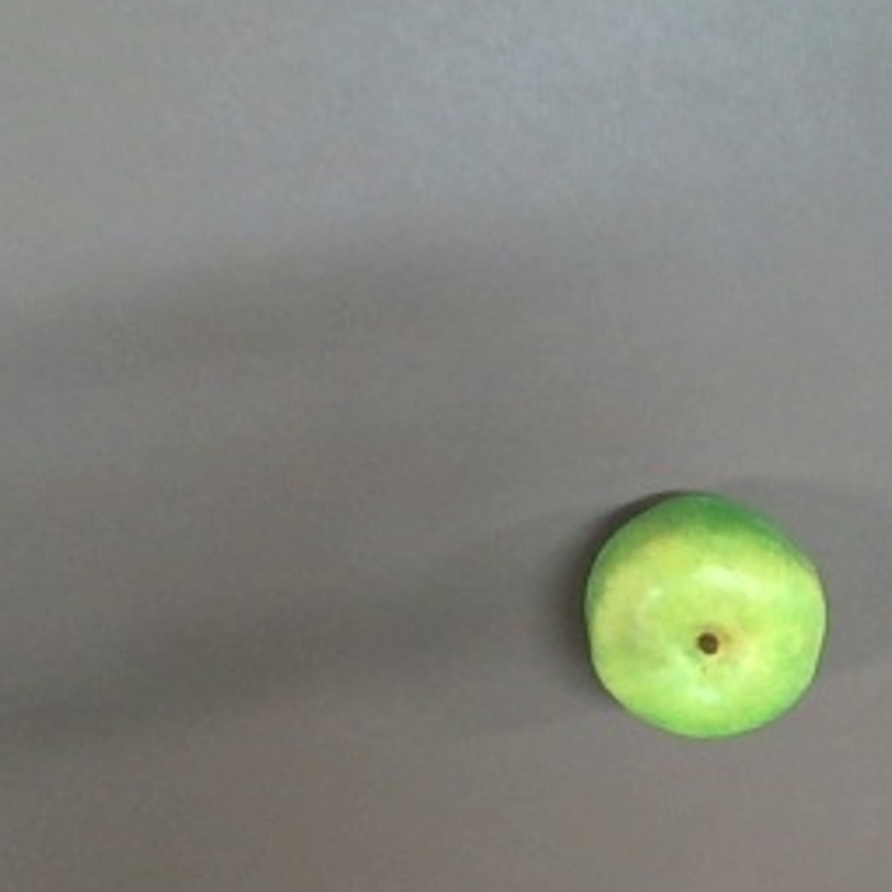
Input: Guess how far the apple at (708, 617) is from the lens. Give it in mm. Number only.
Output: 444
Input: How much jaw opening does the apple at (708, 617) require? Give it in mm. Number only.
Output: 83
